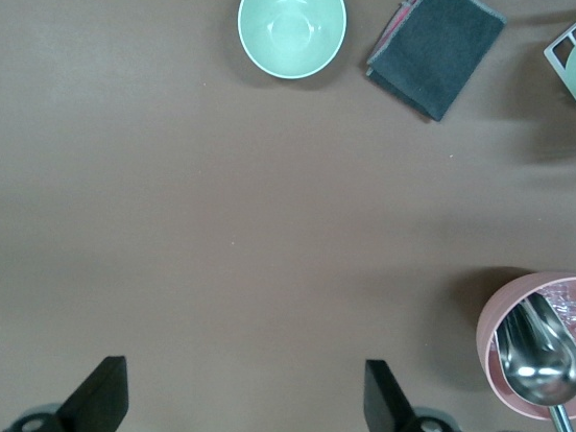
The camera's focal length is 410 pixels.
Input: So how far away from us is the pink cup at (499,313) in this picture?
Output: ~49.3 cm.
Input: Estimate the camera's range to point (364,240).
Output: ~55.6 cm.
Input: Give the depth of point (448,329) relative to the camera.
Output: ~58.8 cm.
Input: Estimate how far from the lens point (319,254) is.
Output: ~55.9 cm.
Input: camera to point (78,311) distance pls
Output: ~57.1 cm.
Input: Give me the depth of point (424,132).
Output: ~52.7 cm.
